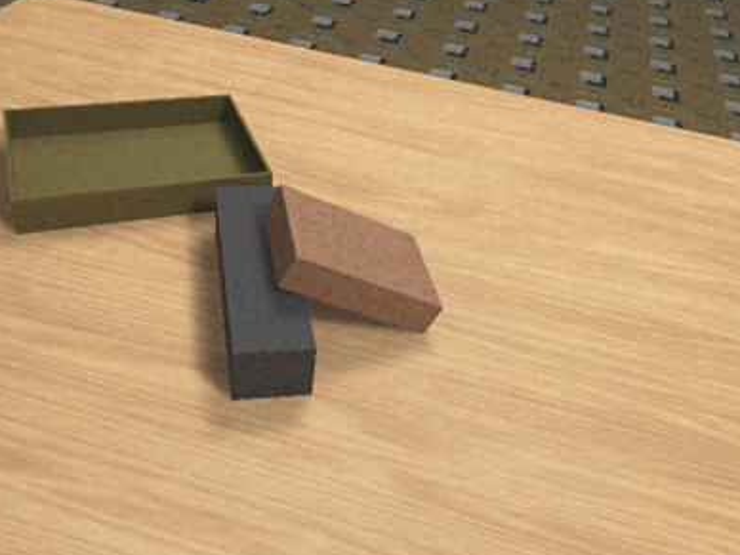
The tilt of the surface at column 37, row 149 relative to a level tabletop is 0°.
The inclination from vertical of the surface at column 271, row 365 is 0°.
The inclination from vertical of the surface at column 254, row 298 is 90°.
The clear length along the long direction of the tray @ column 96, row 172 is 13 cm.
